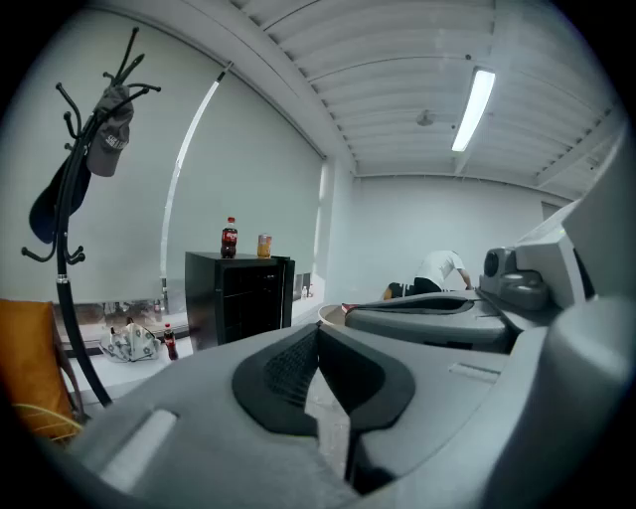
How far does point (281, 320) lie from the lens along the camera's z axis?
0.765m

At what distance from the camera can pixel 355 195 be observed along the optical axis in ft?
9.558

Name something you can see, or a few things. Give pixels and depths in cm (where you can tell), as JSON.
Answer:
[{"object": "bottle", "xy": [229, 239], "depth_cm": 53.7}, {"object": "can", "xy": [263, 247], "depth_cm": 69.8}, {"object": "fridge", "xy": [239, 295]}]

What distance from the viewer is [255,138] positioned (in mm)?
1086

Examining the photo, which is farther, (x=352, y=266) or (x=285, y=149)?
(x=352, y=266)

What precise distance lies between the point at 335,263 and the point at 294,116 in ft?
6.905

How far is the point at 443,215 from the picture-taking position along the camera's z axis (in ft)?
7.393

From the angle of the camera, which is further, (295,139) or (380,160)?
(380,160)

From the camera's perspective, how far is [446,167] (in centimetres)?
203.2

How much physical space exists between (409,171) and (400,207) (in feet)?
2.381

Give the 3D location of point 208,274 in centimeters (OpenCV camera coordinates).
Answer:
(-40.2, 8.0, 47.9)

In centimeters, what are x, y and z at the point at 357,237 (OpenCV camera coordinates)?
(78.1, -32.0, 288.6)

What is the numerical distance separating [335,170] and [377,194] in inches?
43.98

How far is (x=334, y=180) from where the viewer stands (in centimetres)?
211.5

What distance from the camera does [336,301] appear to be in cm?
259.0

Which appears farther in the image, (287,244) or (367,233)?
(367,233)

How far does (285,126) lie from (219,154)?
0.943 metres

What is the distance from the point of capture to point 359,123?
5.557ft
